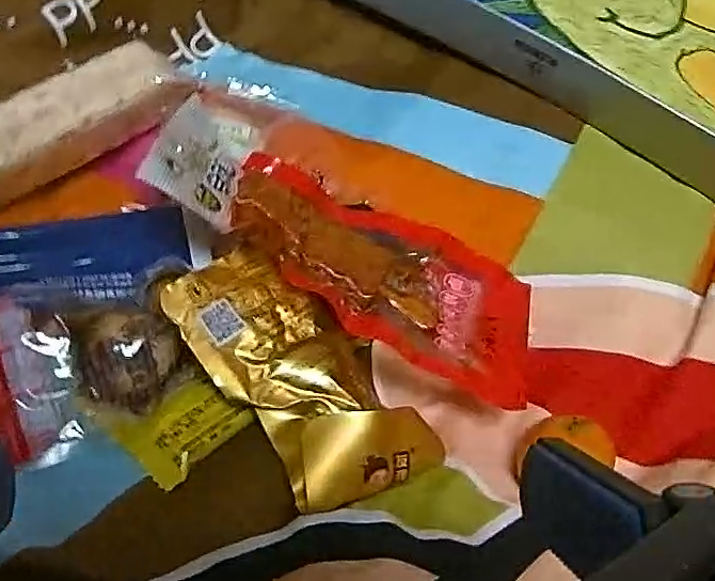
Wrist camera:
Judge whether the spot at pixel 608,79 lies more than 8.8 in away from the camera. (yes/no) yes
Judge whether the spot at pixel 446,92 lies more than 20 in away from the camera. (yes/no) no
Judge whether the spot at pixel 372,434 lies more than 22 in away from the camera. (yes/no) no
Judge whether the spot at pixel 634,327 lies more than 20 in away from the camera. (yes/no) no
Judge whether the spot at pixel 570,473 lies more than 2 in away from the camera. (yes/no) yes
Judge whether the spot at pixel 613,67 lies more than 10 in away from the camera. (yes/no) yes
